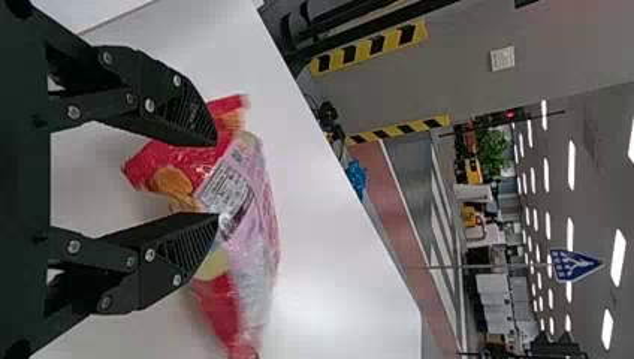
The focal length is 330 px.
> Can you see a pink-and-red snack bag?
yes
